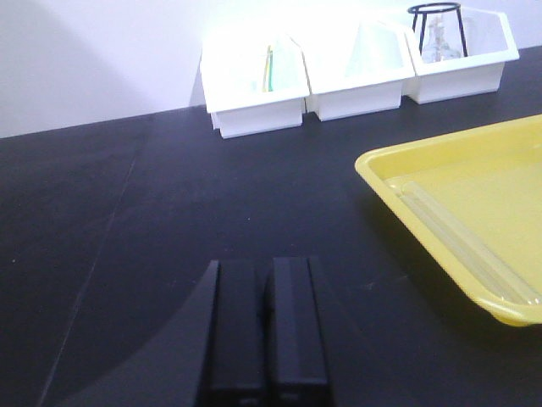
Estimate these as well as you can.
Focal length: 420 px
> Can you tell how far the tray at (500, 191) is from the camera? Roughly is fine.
42 cm
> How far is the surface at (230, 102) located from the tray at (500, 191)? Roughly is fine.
37 cm
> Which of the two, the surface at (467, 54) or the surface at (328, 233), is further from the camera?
the surface at (467, 54)
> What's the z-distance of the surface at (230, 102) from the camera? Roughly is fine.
62 cm
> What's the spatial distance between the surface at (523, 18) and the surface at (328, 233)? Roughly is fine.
73 cm
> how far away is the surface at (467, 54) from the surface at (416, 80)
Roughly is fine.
14 cm
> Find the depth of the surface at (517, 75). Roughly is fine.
72 cm
